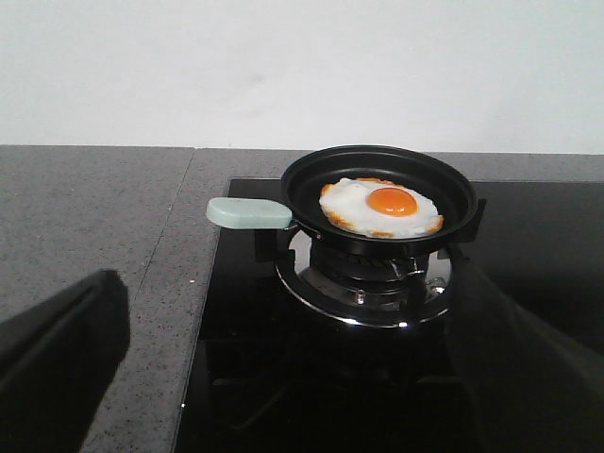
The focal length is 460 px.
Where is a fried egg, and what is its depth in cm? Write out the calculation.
Location: (368, 207)
Edge pixels: (319, 197), (443, 221)
Size in pixels = √((443 − 319)² + (221 − 197)²) = 126 px
Physical size ≈ 10.7 cm
Distance = focal length × physical size / size in pixels = 460 × 10.7 / 126 = 39.1 cm
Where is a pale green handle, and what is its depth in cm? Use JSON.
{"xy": [229, 212], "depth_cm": 26.0}
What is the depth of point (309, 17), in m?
0.587
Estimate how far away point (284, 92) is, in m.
0.636
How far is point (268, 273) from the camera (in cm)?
43.1
